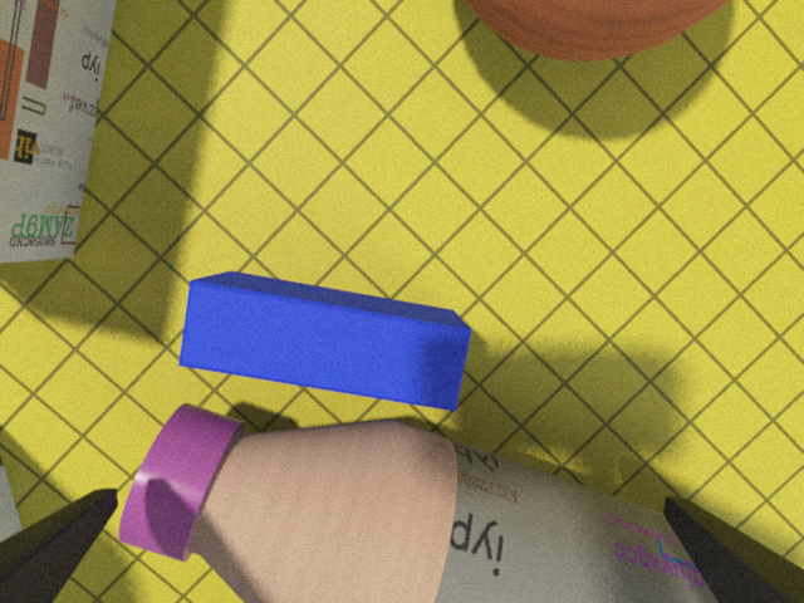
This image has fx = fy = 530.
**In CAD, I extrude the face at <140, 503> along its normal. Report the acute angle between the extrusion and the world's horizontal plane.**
roughly 86 deg

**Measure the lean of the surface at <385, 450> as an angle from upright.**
roughly 19 deg

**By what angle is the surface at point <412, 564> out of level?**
roughly 25 deg

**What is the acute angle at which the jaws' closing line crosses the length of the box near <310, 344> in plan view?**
roughly 9 deg

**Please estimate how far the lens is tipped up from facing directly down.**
roughly 7 deg

